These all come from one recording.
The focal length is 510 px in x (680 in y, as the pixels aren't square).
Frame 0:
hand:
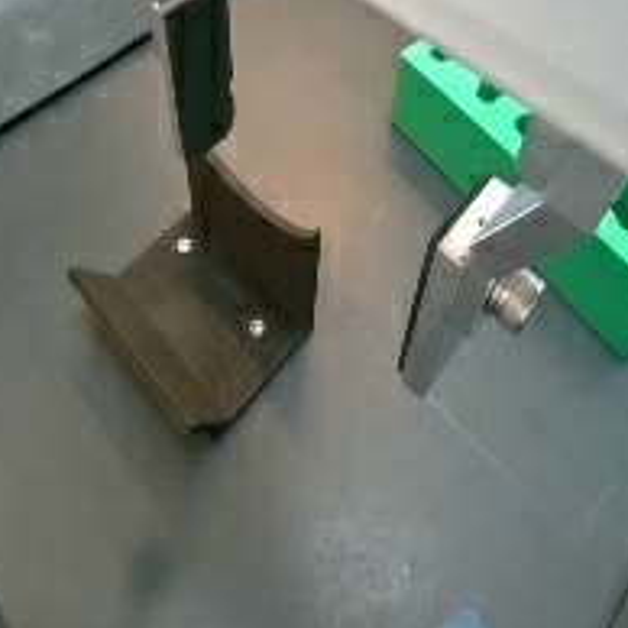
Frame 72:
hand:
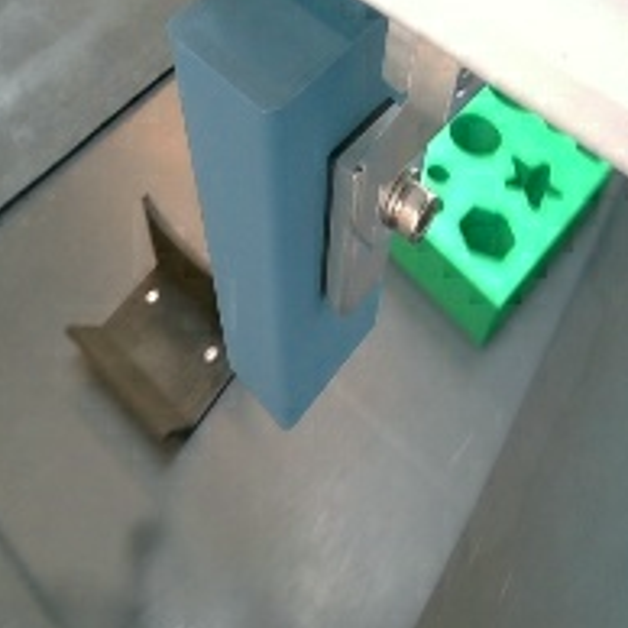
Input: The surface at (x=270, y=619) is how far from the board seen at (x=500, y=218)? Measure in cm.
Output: About 33.4 cm.
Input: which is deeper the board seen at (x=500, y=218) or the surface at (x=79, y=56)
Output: The surface at (x=79, y=56) is the more distant one.
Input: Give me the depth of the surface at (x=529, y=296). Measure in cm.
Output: Its depth is about 50.3 cm.
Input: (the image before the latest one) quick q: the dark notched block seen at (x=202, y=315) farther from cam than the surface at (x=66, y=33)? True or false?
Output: False
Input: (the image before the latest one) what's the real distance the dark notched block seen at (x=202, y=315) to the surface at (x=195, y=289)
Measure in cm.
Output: I get 1.7 cm.
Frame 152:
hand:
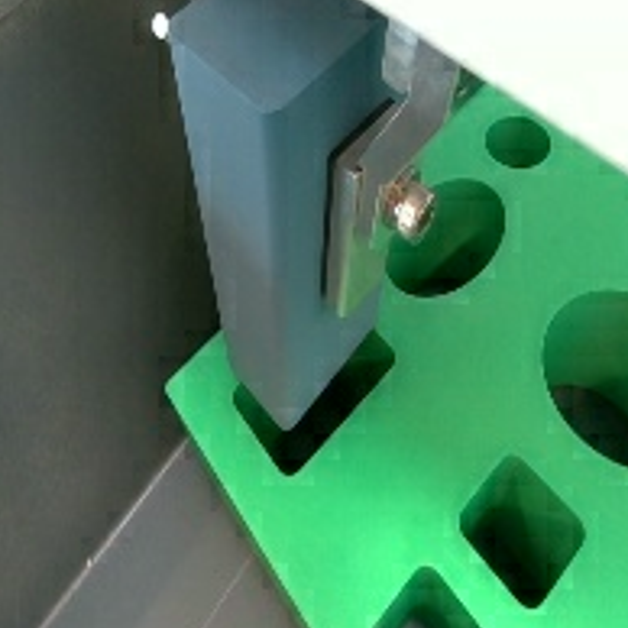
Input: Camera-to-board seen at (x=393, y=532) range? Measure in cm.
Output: Close to 15.4 cm.
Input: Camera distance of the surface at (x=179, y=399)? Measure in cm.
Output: Its depth is about 18.2 cm.
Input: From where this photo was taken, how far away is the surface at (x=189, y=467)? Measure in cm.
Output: About 22.4 cm.
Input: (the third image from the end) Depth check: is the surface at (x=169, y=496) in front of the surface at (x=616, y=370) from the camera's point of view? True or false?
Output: True
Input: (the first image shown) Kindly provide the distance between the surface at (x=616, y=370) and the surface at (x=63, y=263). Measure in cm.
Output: About 38.8 cm apart.
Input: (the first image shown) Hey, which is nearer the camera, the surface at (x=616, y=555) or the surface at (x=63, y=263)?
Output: The surface at (x=616, y=555) is closest.
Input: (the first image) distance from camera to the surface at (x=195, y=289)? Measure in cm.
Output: Roughly 34.6 cm.
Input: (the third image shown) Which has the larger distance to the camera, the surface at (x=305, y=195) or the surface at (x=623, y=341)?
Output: It's the surface at (x=623, y=341).
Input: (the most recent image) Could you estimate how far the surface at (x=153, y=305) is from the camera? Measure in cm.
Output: 20.7 cm or so.
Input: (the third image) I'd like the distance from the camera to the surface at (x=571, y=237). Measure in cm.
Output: I'd say 19.9 cm.
